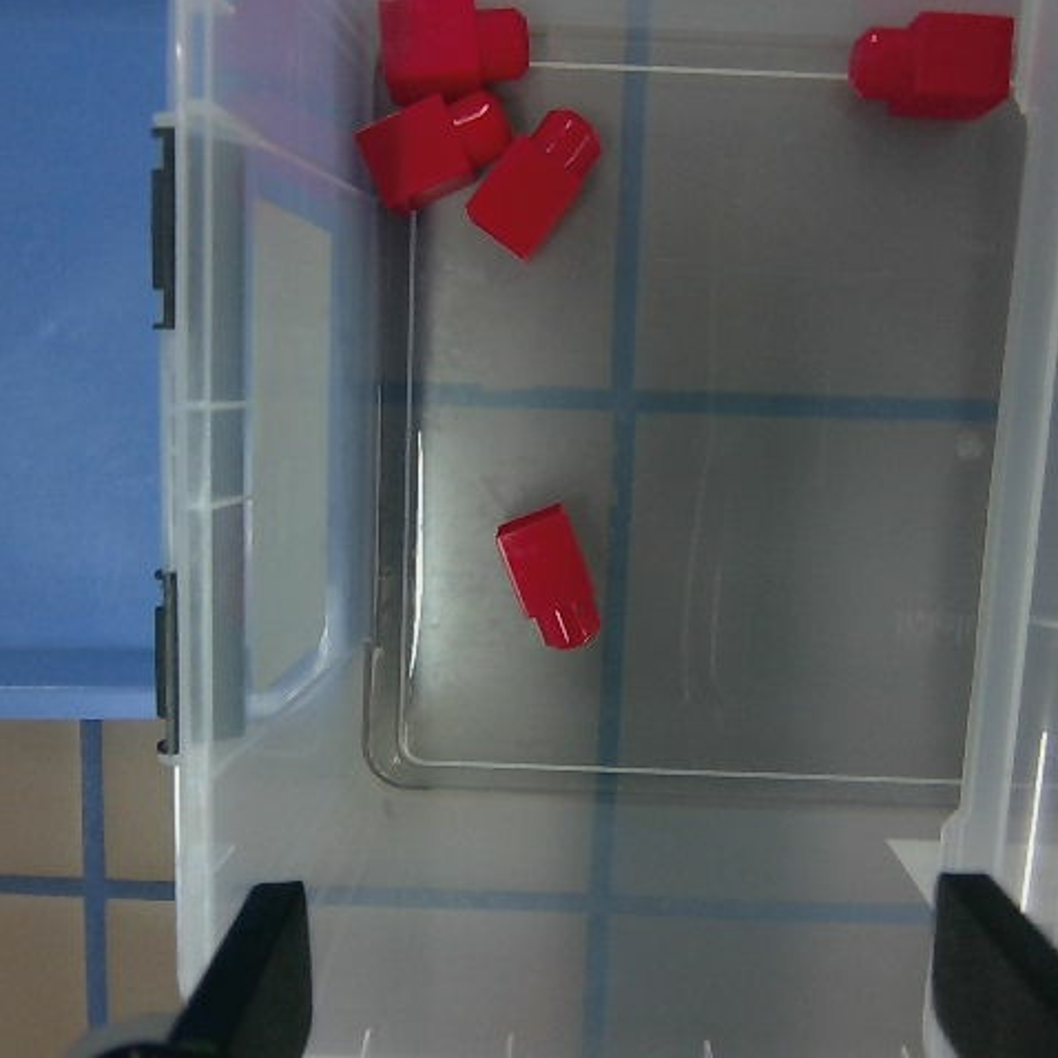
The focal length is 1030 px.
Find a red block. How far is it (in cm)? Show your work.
Pixel: (939, 67)
Edge pixels: (850, 60), (1009, 69)
Span in pixels = √((1009 - 850)² + (69 - 60)²) = 159 px
Physical span ≈ 5.9 cm
Distance from the camera = focal length × physical span / span in pixels = 1030 × 5.9 / 159 = 38.2 cm
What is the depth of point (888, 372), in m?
0.44
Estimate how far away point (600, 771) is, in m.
0.47
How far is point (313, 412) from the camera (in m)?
0.36
